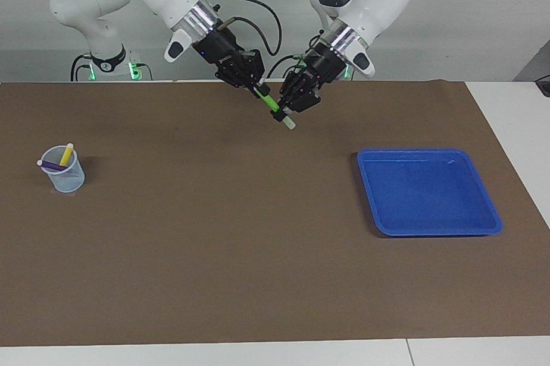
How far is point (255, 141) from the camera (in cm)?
109.9
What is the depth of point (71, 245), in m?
0.903
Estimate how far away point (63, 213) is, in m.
0.951
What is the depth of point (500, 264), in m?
0.895
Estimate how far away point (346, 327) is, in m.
0.801
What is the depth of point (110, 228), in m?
0.931
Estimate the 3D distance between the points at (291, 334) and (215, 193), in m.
0.388
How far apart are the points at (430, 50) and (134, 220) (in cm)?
186.8
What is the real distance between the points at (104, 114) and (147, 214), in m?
0.385
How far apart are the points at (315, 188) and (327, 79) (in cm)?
37.6
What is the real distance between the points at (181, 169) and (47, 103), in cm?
50.5
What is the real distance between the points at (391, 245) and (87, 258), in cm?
75.0
